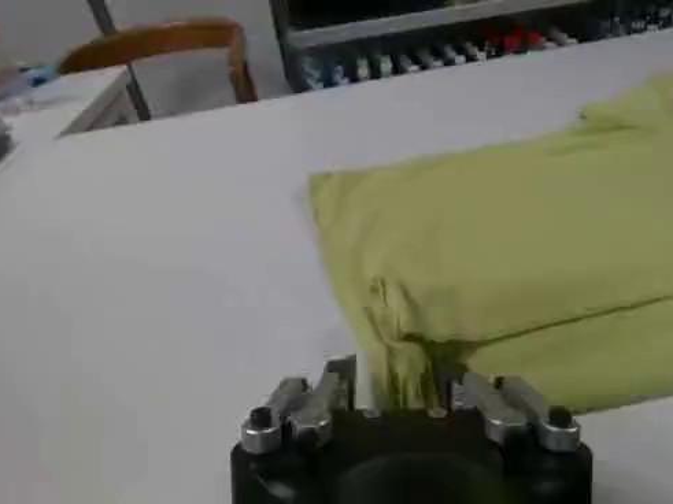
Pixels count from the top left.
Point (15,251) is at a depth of 16.7 in.
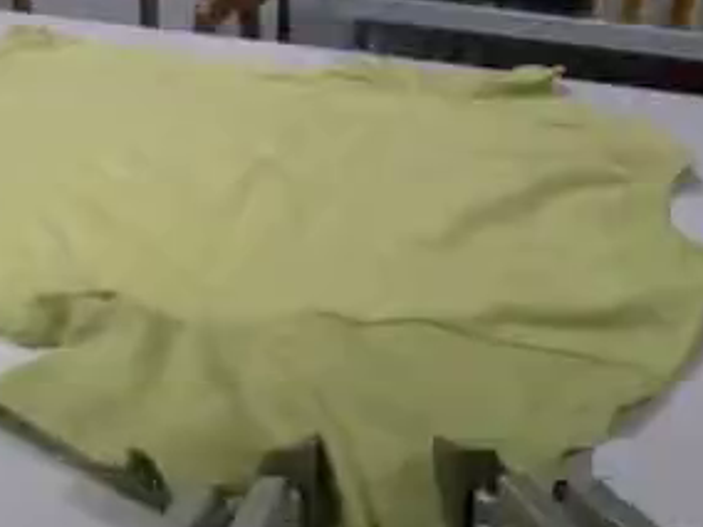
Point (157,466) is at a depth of 8.9 in.
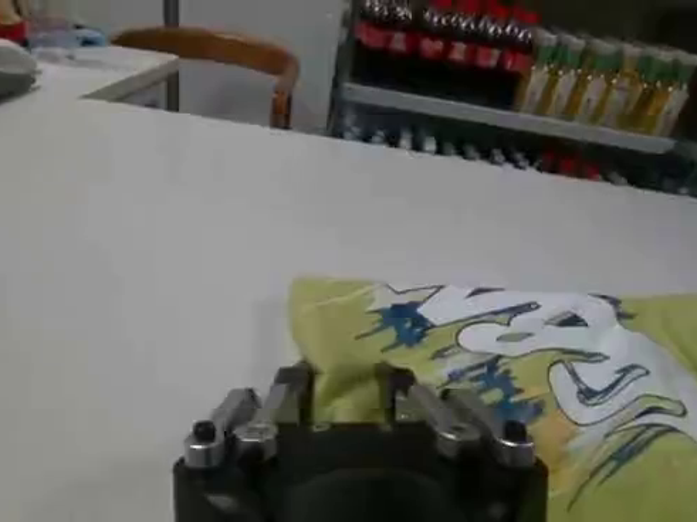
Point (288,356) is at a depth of 8.9 in.
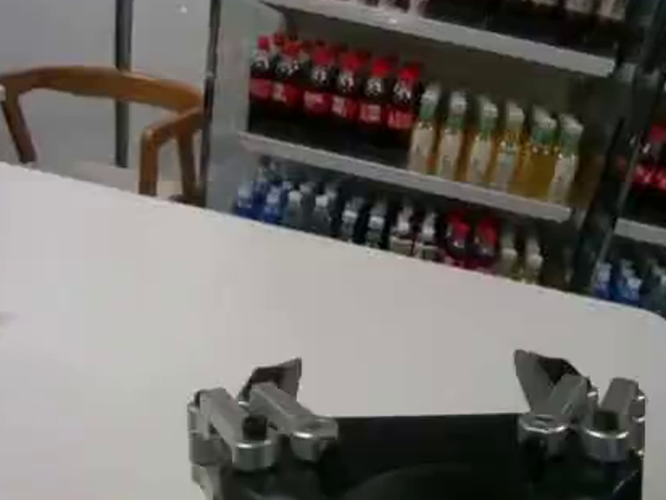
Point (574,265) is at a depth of 48.6 in.
